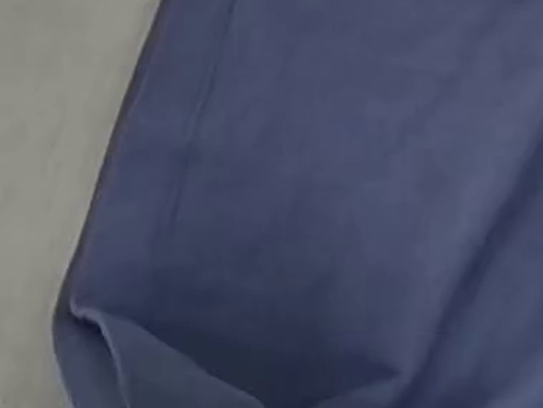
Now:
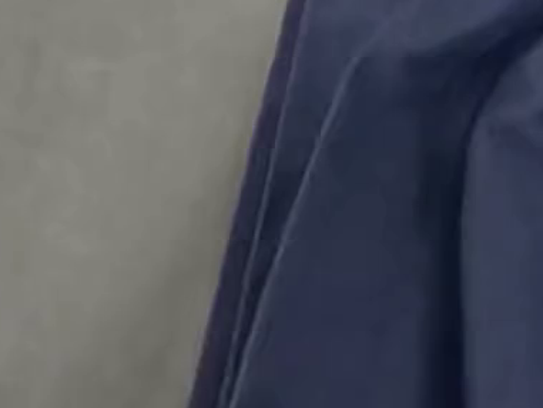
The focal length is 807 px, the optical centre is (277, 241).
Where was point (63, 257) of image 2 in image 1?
[83, 2]
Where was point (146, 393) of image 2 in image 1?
[125, 51]
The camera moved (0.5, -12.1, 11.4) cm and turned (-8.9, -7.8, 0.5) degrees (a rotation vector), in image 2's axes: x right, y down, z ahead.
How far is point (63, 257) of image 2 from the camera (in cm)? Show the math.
In image 1: (83, 2)
Lens distortion: too large to triangulate
Estimated depth ≈ 13.4 cm
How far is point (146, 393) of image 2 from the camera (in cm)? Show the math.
In image 1: (125, 51)
Lens distortion: too large to triangulate
Estimated depth ≈ 12.4 cm
